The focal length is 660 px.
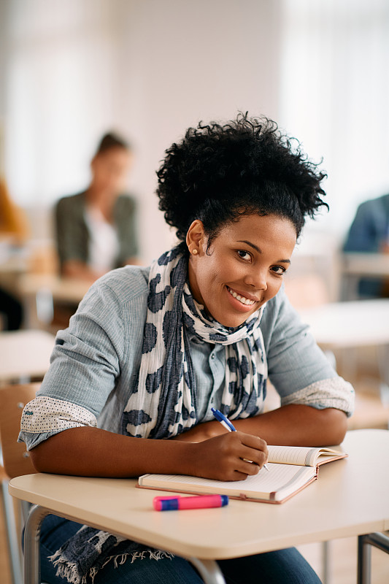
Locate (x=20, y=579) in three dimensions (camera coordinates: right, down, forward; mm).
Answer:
(-478, 792, 1808)

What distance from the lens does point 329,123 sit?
5934 millimetres

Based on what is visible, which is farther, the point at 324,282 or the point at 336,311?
the point at 324,282

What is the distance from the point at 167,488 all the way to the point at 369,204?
14.3ft

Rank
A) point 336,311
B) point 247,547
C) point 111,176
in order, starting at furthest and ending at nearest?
point 111,176 → point 336,311 → point 247,547

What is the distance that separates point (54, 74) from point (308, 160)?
6463 millimetres

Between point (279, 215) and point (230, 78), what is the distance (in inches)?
222

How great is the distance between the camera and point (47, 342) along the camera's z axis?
97.0 inches

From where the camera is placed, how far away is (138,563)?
1048 mm

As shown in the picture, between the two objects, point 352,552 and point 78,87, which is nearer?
point 352,552

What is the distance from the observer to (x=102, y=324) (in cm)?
115

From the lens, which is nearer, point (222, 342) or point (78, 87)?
point (222, 342)

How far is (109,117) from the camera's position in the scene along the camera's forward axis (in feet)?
22.3

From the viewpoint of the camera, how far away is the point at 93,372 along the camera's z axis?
1.12 meters

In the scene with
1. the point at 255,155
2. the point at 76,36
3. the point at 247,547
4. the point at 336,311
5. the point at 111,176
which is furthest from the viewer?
the point at 76,36

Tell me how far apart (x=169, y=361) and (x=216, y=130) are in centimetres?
44

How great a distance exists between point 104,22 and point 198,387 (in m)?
6.22

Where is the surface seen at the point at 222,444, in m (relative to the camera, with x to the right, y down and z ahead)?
(0.04, 0.23, 1.01)

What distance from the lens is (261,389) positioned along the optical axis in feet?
4.33

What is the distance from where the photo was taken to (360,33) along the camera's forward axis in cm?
580

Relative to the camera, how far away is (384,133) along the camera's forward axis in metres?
5.78

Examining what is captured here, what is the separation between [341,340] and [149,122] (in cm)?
467

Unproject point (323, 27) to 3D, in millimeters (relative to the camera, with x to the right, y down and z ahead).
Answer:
(1168, -2393, 5941)
